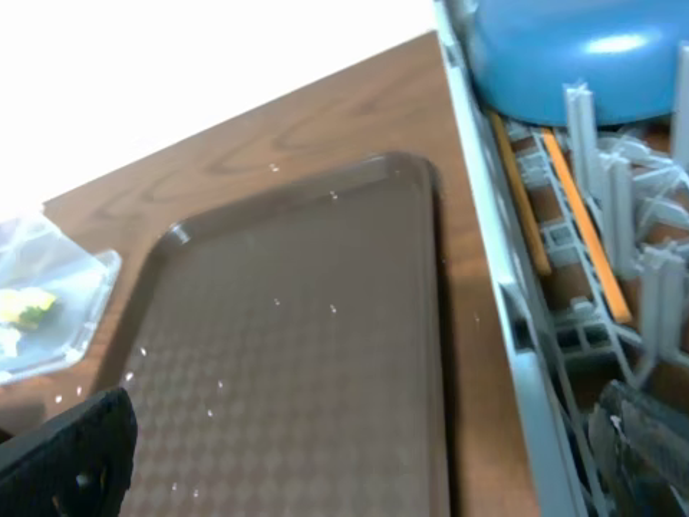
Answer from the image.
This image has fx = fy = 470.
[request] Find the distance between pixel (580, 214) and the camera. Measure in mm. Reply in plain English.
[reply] Pixel (580, 214) has a depth from the camera of 267 mm.
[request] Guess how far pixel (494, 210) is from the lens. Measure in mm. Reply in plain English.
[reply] The camera sees pixel (494, 210) at a depth of 196 mm.
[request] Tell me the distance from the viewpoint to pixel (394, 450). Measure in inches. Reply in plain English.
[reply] From where the picture was taken, pixel (394, 450) is about 10.1 in away.
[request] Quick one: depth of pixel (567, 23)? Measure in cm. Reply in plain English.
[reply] Along the camera's viewing axis, pixel (567, 23) is 25.1 cm out.
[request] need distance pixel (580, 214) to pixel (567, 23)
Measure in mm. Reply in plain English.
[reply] Measured in 3D, the distance from pixel (580, 214) to pixel (567, 23) is 106 mm.
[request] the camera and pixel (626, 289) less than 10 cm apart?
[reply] no
